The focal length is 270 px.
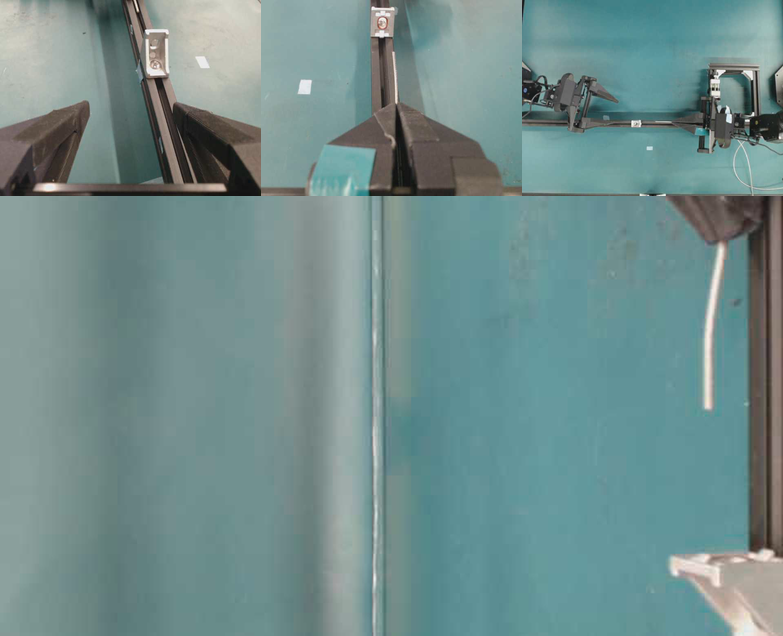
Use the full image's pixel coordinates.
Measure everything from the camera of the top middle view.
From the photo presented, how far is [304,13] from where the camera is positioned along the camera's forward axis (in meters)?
0.305

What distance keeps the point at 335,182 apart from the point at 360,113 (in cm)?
15.8

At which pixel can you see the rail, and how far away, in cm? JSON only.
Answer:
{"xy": [379, 73], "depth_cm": 20.7}

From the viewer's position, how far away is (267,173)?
0.185 meters

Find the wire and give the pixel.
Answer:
[395,78]

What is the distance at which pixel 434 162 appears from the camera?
74mm

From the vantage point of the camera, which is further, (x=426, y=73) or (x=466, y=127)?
(x=426, y=73)

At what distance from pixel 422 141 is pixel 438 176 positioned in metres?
0.017

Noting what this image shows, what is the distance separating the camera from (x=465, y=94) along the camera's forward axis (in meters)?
0.249

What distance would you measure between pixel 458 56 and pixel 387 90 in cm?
12.1

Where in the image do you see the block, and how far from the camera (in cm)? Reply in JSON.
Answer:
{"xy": [382, 22], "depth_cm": 22.3}

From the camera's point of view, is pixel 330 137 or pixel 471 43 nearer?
pixel 330 137

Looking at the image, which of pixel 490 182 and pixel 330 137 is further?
pixel 330 137

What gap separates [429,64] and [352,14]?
114 mm

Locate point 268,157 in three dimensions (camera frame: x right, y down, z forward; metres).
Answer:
(-0.089, 0.040, 0.193)

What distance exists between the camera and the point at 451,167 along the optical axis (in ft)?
0.237

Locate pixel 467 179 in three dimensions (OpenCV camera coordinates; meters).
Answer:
(0.020, 0.020, 0.068)

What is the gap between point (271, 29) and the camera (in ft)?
0.928

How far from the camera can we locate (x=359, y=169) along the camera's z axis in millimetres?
70

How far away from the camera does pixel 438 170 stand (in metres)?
0.071
